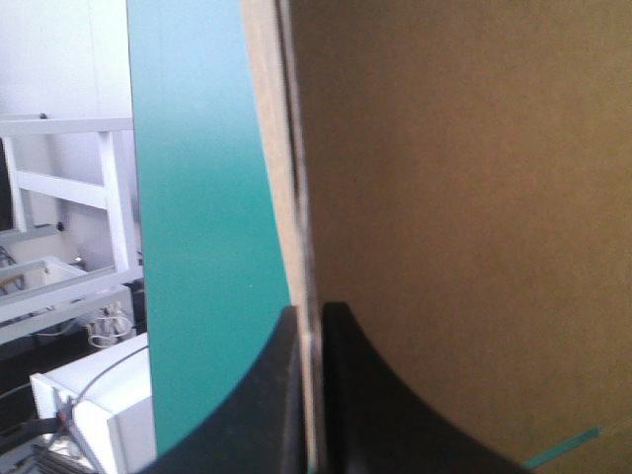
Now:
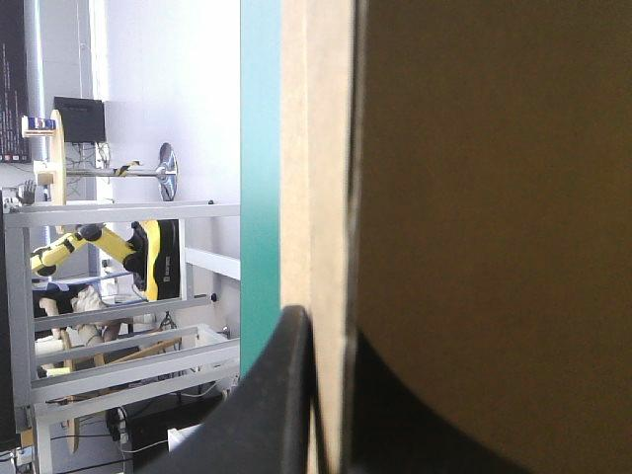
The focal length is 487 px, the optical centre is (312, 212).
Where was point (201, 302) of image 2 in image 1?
[45, 233]
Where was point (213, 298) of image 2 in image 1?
[60, 228]
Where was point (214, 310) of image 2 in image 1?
[63, 240]
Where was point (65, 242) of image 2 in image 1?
out of view
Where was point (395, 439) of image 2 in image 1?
on the gripper
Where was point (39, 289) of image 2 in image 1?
out of view
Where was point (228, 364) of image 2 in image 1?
[91, 298]
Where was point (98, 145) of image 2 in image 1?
out of view
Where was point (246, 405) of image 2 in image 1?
on the gripper
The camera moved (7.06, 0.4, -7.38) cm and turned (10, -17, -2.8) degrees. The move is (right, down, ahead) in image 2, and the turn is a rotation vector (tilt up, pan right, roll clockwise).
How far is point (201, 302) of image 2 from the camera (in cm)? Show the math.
Same point in image 1: (45, 233)
Lens distortion: small
With the camera's turn undone = (45, 233) rotated by (-10, 17, 2.8) degrees = (205, 305)
Shift in x = 205 − 201 = 4 px, too small to triangulate
Depth by eye ≈ 375.1 cm
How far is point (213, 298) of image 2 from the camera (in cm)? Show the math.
Same point in image 1: (60, 228)
Lens distortion: small
With the camera's turn undone = (60, 228) rotated by (-10, 17, 2.8) degrees = (218, 301)
Shift in x = 218 − 213 = 5 px, too small to triangulate
Depth by eye ≈ 368.4 cm
